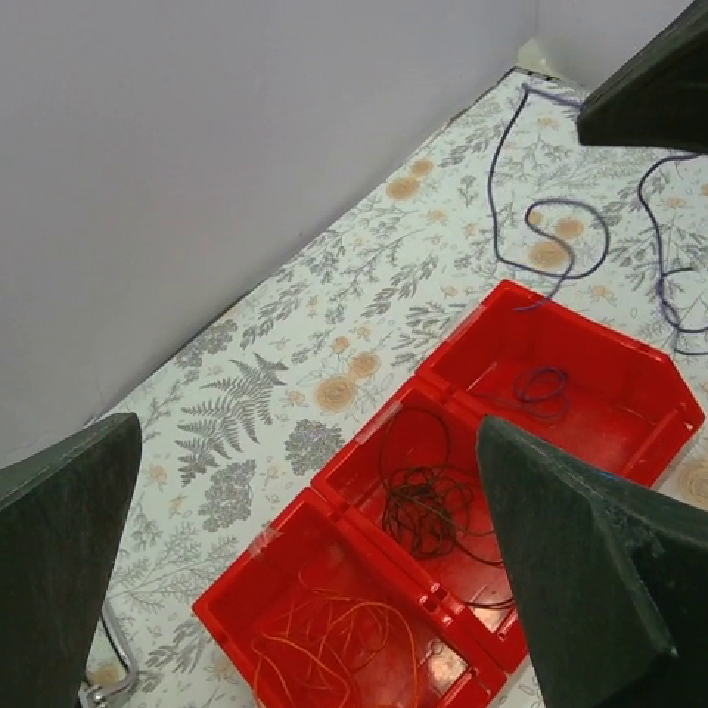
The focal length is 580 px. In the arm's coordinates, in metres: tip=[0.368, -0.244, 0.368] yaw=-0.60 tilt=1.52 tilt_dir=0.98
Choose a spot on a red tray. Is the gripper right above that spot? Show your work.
Red tray: pixel (311, 556)
Going straight down, the gripper lands at: (430, 657)
Gap right in the image ≈ -0.086 m
Gap up in the image ≈ 0.077 m
Image right, in the arm's axes = (cos(yaw), sin(yaw)) = (cos(-0.60), sin(-0.60)) = (0.825, -0.565)
Image up, in the arm's axes = (-sin(yaw), cos(yaw)) = (0.565, 0.825)
Move = gap right × image right + gap up × image up = -0.086 × (0.825, -0.565) + 0.077 × (0.565, 0.825) = (-0.027, 0.112) m
New position = tip + move = (0.368, -0.244) + (-0.027, 0.112) = (0.341, -0.132) m
Length of the move = √((-0.027)² + 0.112²) = 0.115 m
Lined up (within 0.02 m)? 0.115 ≥ 0.02, so no
